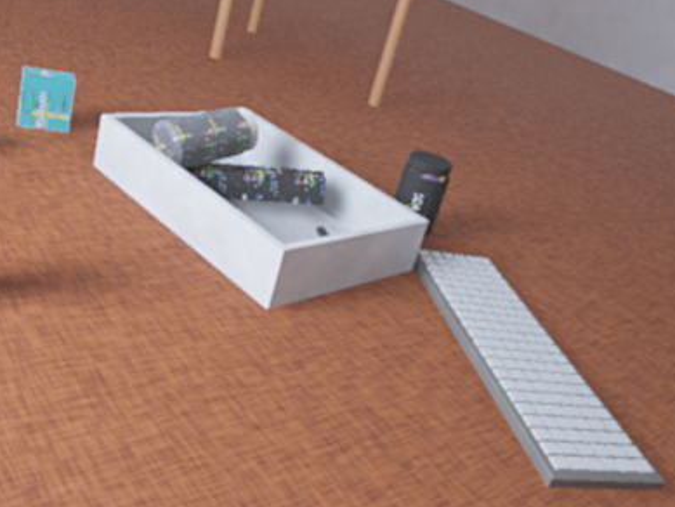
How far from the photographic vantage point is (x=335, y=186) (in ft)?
3.655

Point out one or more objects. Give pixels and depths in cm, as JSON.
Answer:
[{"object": "keyboard", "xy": [533, 379], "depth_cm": 85.4}, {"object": "box", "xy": [45, 99], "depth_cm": 111.8}]

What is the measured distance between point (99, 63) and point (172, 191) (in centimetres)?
65.6

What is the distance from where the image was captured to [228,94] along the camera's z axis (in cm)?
153.4

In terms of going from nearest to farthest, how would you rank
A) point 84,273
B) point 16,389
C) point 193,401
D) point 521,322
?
point 16,389, point 193,401, point 84,273, point 521,322

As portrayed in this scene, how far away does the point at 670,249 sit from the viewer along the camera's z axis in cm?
142.6

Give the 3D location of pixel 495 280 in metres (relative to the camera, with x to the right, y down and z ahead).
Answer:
(0.214, 0.036, 1.055)

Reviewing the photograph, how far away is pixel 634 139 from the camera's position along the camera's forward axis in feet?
7.241

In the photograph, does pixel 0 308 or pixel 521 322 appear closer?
pixel 0 308

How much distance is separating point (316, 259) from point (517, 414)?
10.81 inches

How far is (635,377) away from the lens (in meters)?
0.956

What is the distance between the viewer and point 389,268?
101.1cm

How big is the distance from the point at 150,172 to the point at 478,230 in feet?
1.763

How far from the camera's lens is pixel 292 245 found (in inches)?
33.50

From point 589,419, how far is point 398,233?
31.9 centimetres

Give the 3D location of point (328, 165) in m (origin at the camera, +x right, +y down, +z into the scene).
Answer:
(-0.012, -0.127, 1.117)

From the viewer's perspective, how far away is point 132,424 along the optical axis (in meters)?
0.655

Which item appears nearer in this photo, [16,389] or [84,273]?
[16,389]
